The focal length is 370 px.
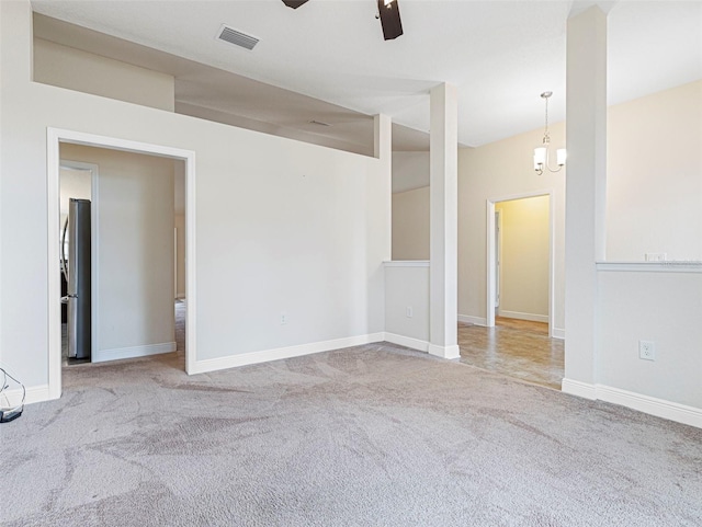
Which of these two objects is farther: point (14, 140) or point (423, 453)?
point (14, 140)

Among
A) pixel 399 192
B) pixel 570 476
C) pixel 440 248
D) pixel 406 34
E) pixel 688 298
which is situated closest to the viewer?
pixel 570 476

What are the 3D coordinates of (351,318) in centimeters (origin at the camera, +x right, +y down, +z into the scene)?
(1, 69, 468)

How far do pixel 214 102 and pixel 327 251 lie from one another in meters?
2.55

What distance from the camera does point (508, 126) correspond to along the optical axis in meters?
5.43

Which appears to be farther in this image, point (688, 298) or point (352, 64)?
point (352, 64)

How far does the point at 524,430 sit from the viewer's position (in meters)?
2.31

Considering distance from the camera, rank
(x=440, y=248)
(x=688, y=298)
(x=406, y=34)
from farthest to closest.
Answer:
(x=440, y=248) > (x=406, y=34) > (x=688, y=298)

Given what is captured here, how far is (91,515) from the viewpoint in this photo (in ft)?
5.10

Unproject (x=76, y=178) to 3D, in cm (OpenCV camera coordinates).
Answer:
(-452, -141, 617)

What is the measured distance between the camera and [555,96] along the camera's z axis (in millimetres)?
4441

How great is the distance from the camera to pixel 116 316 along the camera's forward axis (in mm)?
4074

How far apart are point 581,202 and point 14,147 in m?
4.25

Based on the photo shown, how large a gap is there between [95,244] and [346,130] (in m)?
3.81

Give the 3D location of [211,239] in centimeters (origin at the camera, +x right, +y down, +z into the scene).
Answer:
(-135, -23, 362)

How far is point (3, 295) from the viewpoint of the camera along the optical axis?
8.88ft

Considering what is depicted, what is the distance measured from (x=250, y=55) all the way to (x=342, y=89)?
111 cm

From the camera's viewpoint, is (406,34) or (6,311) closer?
(6,311)

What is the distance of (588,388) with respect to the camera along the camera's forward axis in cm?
283

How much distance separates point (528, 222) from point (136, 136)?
6220mm

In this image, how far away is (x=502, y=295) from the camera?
7266mm

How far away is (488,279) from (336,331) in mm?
2953

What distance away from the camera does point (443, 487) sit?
1.73 metres
